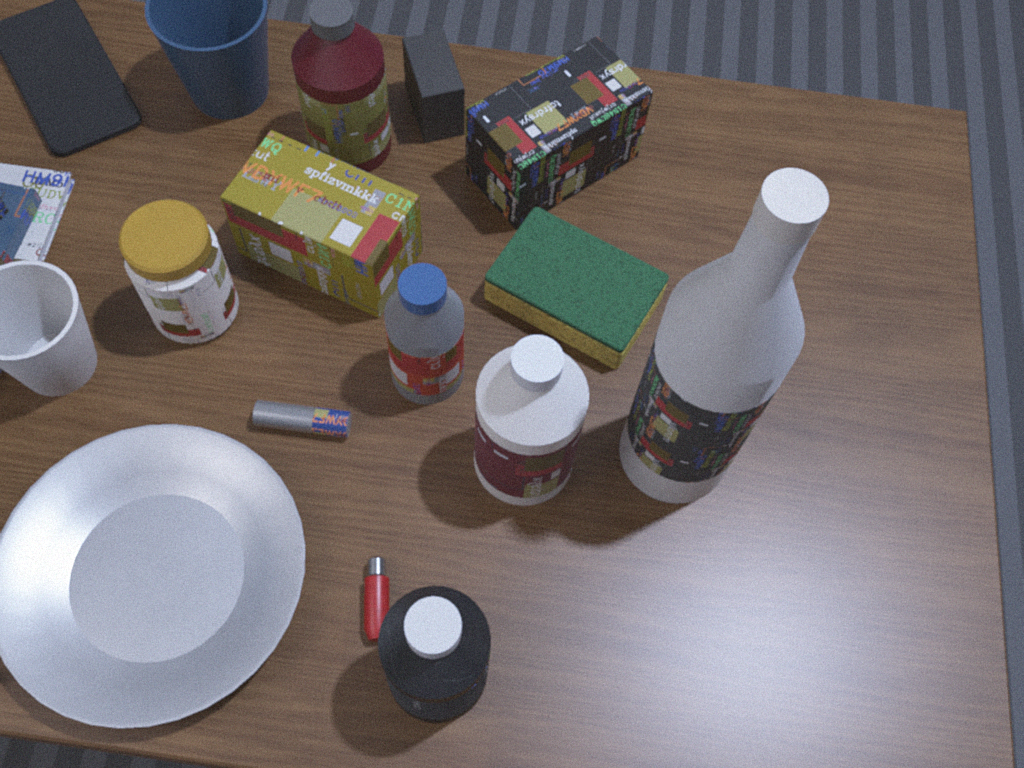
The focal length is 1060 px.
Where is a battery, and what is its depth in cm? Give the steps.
Pixel: (302, 418)
Edge pixels: (253, 412), (350, 424)
Apparent span = sqrt((350 - 253)^2 + (424 - 412)^2) = 98 px
Real span ≈ 6.7 cm
Distance from the camera = focal length * real span / apparent span = 1060 * 6.7 / 98 = 72.5 cm
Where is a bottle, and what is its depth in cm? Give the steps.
Pixel: (425, 335)
Edge pixels: (386, 333), (463, 333)
Apparent span = 463 - 386 = 77 px
Real span ≈ 4.9 cm
Distance from the camera = focal length * real span / apparent span = 1060 * 4.9 / 77 = 67.5 cm
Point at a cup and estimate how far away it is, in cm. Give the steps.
Pixel: (219, 69)
Edge pixels: (169, 60), (268, 60)
Apparent span = 268 - 169 = 99 px
Real span ≈ 7.4 cm
Distance from the camera = focal length * real span / apparent span = 1060 * 7.4 / 99 = 79.2 cm
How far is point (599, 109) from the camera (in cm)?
77.3
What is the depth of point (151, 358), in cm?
75.5
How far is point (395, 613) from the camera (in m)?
0.586
